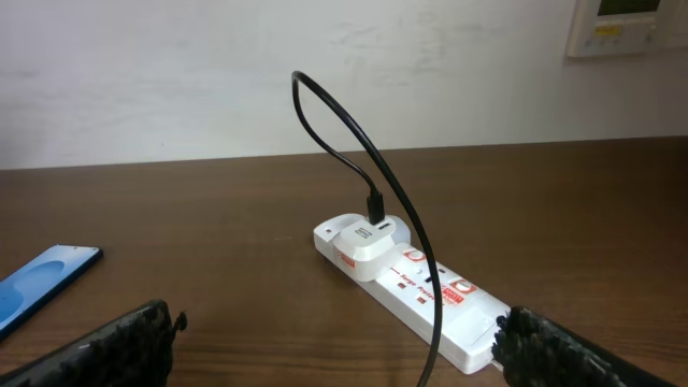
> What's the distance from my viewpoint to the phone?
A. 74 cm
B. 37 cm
B
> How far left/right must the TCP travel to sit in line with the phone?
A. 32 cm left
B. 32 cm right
A
